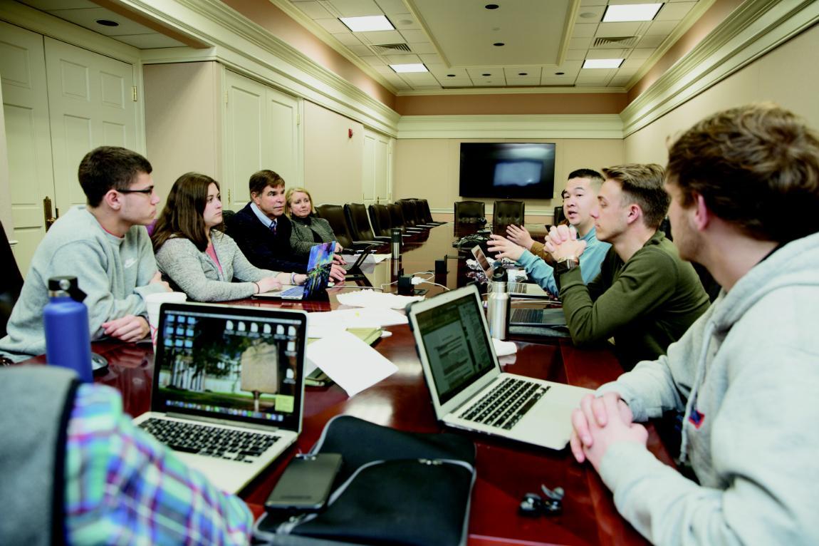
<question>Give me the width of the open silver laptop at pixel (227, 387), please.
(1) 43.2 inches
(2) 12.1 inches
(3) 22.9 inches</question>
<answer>2</answer>
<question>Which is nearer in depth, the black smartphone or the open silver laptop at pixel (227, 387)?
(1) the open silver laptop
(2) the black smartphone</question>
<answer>2</answer>
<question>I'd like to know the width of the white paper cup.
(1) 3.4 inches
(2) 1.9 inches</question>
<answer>1</answer>
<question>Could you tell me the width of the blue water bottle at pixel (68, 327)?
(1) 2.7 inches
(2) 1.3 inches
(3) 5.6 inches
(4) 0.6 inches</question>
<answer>1</answer>
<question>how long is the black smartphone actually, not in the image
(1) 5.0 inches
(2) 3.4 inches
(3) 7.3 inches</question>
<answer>1</answer>
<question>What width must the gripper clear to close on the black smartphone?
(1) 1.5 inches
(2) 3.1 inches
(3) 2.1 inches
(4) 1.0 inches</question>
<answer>2</answer>
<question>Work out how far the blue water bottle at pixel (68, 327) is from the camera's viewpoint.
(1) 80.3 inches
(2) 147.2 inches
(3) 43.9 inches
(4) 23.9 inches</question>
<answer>3</answer>
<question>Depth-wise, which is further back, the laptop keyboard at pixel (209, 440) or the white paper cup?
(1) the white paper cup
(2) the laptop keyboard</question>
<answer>1</answer>
